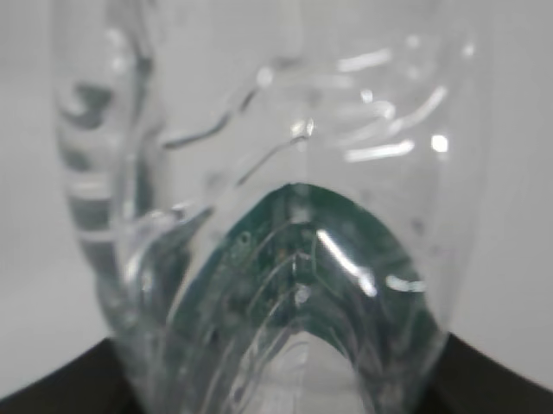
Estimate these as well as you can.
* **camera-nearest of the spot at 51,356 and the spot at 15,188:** The spot at 15,188.
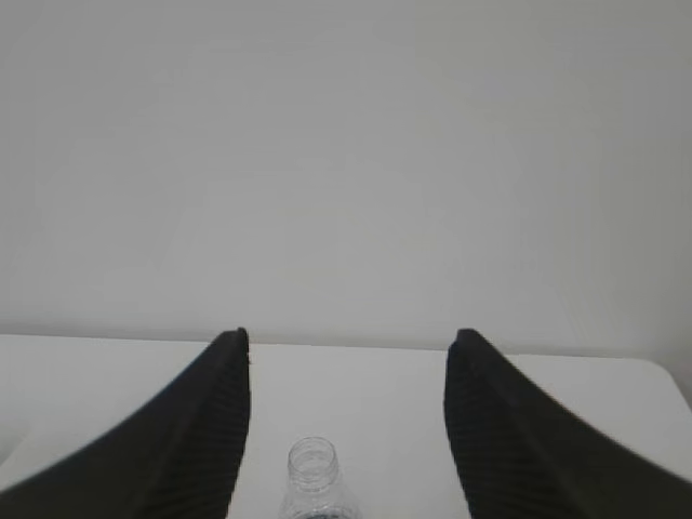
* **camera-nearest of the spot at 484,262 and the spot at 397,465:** The spot at 397,465.
